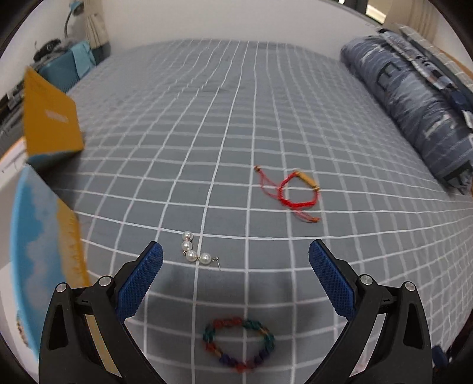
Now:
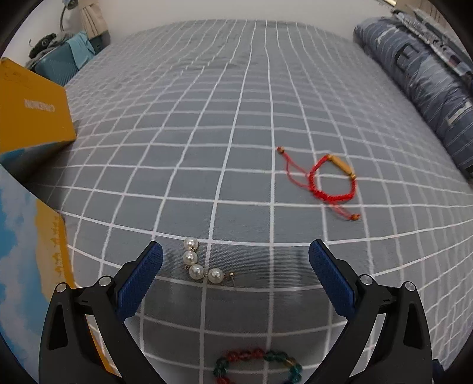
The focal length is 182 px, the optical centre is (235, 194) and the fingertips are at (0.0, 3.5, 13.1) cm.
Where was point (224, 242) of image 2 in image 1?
[211, 235]
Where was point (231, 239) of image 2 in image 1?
[217, 233]
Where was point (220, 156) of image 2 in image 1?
[210, 173]
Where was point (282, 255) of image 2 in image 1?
[255, 246]
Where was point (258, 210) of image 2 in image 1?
[237, 213]
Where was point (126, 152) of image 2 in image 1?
[133, 165]
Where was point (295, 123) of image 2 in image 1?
[272, 145]
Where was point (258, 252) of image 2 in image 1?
[237, 242]
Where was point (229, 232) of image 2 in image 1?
[216, 228]
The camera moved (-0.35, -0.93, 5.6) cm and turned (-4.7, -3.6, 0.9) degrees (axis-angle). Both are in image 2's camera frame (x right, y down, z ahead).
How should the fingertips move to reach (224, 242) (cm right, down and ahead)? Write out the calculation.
Match in image 1: (211, 235)
Lens distortion: small
Corrected for the turn = (211, 235) rotated by (4.7, 3.6, -0.9) degrees = (223, 220)
Shift in y = 220 - 242 = -22 px
Pixels from centre = 220 - 194 = 26 px
Depth = (focal length · move down - pixels from centre · move ahead) / shift = (182 · (-0.93) - 26 · 5.6) / (-22) = (-169.26 - 145.6) / (-22) = -314.86 / (-22) = 14.3 cm
Right of the camera = (x - centre x) · depth / focal length = (224 - 235) · 14.3 / 182 = -0.9 cm
Down from the camera = (y - centre y) · depth / focal length = (242 - 194) · 14.3 / 182 = 3.8 cm
From the fingertips = (right, down, depth) - fingertips = (-0.9, 3.8, 14.3) - (0.0, 3.5, 13.1) = (-0.9, 0.3, 1.2) cm
Would the fingertips close on that exact spot? maybe
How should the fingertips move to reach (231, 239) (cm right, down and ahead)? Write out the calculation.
Match in image 1: (217, 233)
Lens distortion: small
Corrected for the turn = (217, 233) rotated by (4.7, 3.6, -0.9) degrees = (229, 218)
Shift in y = 218 - 239 = -21 px
Pixels from centre = 218 - 194 = 24 px
Depth = (focal length · move down - pixels from centre · move ahead) / shift = (182 · (-0.93) - 24 · 5.6) / (-21) = (-169.26 - 134.4) / (-21) = -303.66 / (-21) = 14.5 cm
Right of the camera = (x - centre x) · depth / focal length = (231 - 235) · 14.5 / 182 = -0.3 cm
Down from the camera = (y - centre y) · depth / focal length = (239 - 194) · 14.5 / 182 = 3.6 cm
From the fingertips = (right, down, depth) - fingertips = (-0.3, 3.6, 14.5) - (0.0, 3.5, 13.1) = (-0.3, 0.1, 1.4) cm
Would the fingertips close on that exact spot? maybe
